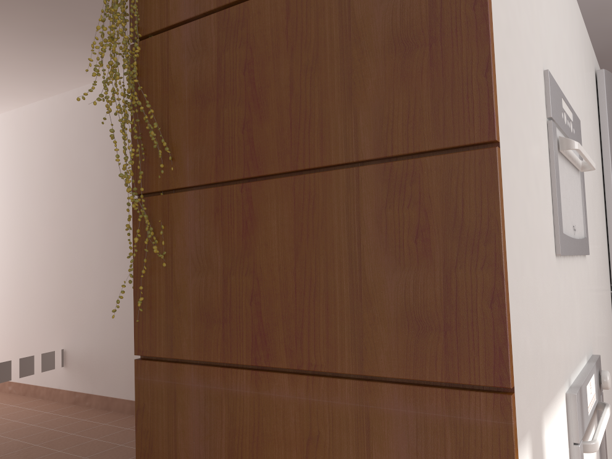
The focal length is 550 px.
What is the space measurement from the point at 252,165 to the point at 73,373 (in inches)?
148

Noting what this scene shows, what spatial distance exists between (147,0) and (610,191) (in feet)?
7.26

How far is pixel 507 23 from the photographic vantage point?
1.03m

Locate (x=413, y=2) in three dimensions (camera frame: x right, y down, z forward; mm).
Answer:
(193, -408, 986)

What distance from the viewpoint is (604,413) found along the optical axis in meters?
1.58

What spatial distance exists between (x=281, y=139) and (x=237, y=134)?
12 centimetres

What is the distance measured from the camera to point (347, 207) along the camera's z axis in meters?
1.04

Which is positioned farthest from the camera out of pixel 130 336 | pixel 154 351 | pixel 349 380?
pixel 130 336

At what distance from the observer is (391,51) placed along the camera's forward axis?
1005mm

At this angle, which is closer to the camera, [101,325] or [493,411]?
[493,411]

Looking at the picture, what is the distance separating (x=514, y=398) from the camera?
880 mm

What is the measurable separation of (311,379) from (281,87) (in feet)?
1.96

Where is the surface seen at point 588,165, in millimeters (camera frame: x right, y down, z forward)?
(895, -202, 1737)

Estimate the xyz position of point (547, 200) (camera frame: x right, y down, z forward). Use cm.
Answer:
(56, -7, 127)

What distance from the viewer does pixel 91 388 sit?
4154 mm

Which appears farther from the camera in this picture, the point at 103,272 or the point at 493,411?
the point at 103,272

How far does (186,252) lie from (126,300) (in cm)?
293

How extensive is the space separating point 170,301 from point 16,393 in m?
4.21

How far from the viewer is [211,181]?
4.06 feet

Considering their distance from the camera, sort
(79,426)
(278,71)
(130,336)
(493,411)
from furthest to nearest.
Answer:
(130,336) → (79,426) → (278,71) → (493,411)

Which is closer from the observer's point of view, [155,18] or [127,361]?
[155,18]

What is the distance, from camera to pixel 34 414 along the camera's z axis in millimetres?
3999

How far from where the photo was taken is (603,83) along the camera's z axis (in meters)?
2.60
